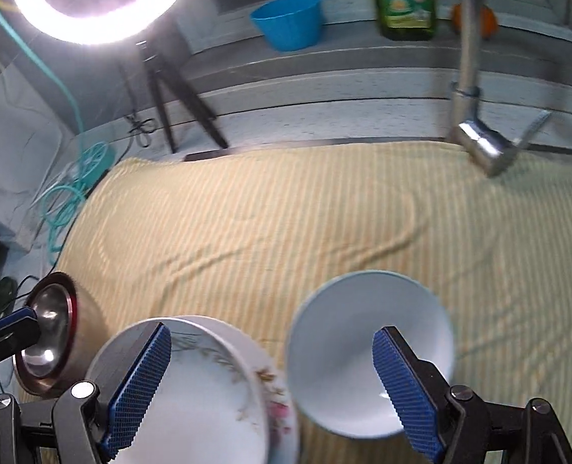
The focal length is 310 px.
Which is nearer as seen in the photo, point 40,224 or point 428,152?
point 428,152

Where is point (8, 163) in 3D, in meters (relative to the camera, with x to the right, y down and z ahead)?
(-0.584, -0.157, 0.452)

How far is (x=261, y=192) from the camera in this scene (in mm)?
342

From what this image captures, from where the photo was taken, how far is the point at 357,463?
0.586 feet

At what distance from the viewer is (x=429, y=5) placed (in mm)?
298

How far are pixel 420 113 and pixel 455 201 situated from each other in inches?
7.39

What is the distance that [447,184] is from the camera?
280 millimetres

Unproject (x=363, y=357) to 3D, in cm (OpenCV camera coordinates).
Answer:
(5.6, 8.8, 20.3)

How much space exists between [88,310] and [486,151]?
16.57 inches

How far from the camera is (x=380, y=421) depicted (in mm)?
155

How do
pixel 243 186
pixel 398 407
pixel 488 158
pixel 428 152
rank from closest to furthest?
1. pixel 398 407
2. pixel 488 158
3. pixel 428 152
4. pixel 243 186

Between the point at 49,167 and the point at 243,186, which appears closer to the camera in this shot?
the point at 243,186

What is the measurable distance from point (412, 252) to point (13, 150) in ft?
2.46

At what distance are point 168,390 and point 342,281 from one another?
0.563 feet

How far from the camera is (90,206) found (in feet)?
1.41

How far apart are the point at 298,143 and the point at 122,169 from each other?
0.30m

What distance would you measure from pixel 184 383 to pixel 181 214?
7.98 inches

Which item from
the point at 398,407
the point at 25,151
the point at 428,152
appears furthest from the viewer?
the point at 25,151

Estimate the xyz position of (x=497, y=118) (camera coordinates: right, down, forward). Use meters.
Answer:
(0.304, -0.165, 0.349)

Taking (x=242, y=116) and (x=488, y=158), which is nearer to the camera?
(x=488, y=158)

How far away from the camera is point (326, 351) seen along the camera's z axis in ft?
0.65

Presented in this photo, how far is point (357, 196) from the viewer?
0.994ft

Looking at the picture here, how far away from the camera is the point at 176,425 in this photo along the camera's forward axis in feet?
0.69
